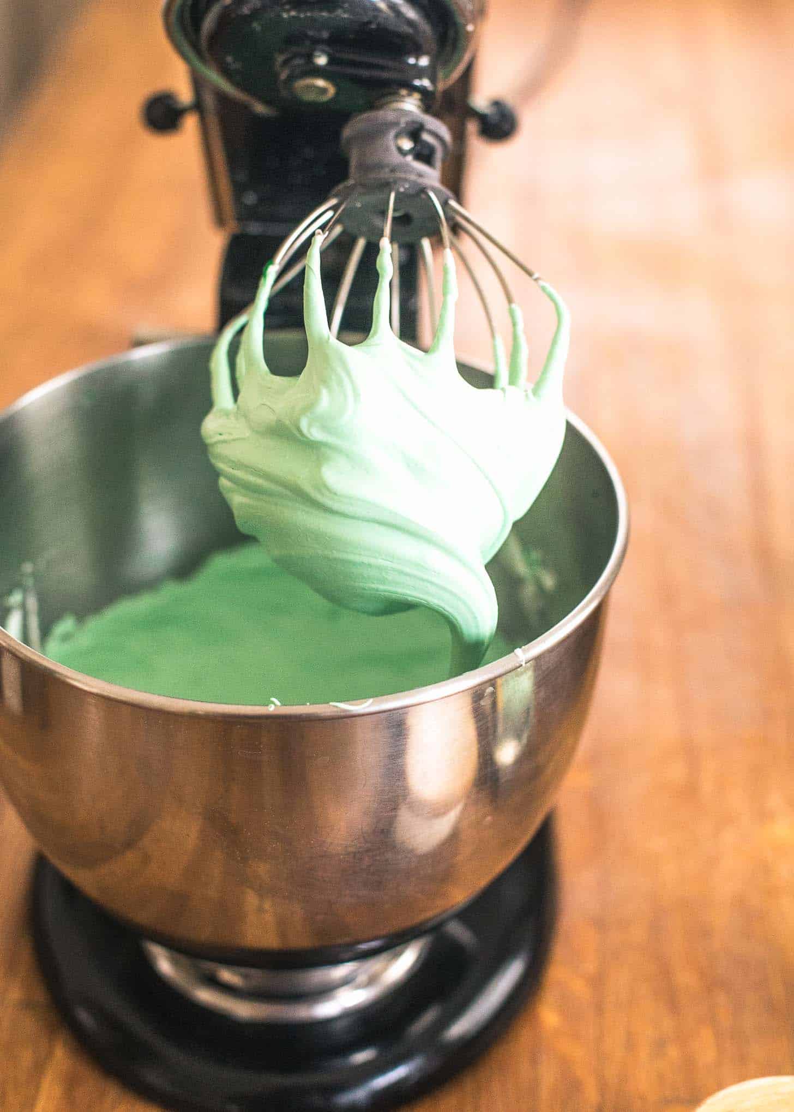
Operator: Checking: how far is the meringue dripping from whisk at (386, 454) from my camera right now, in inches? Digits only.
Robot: 21.2
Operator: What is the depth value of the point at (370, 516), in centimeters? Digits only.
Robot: 53.8
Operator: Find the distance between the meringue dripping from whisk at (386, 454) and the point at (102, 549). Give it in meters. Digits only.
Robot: 0.244
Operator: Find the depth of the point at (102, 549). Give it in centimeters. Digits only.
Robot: 74.6
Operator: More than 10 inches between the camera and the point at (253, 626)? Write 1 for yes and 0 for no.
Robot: 1
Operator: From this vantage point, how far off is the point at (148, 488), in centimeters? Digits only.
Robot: 75.6
